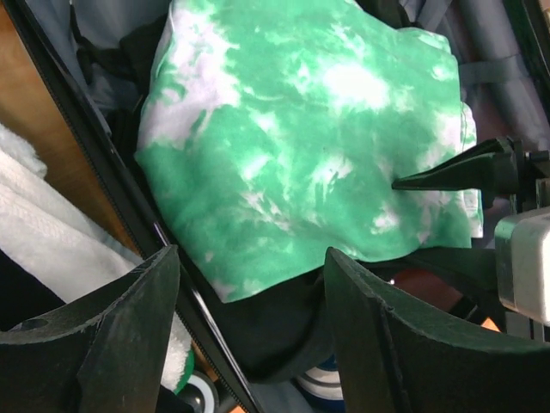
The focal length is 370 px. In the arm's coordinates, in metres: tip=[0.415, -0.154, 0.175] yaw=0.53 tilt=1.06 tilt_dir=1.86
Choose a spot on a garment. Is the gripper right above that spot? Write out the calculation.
Garment: at (281, 135)
Going straight down, the gripper lands at: (210, 253)
Offset right in the picture ≈ 0.050 m
Offset up in the picture ≈ 0.075 m
Picture right, in the arm's axes = (cos(yaw), sin(yaw)) = (cos(0.53), sin(0.53)) = (0.863, 0.506)
Picture up, in the arm's axes = (-sin(yaw), cos(yaw)) = (-0.506, 0.863)
Move = offset right × picture right + offset up × picture up = 0.050 × (0.863, 0.506) + 0.075 × (-0.506, 0.863) = (0.005, 0.090) m
New position = tip + move = (0.415, -0.154) + (0.005, 0.090) = (0.420, -0.064) m
Distance to move = √(0.005² + 0.090²) = 0.090 m
Lined up (within 0.02 m)? 0.090 ≥ 0.02, so no
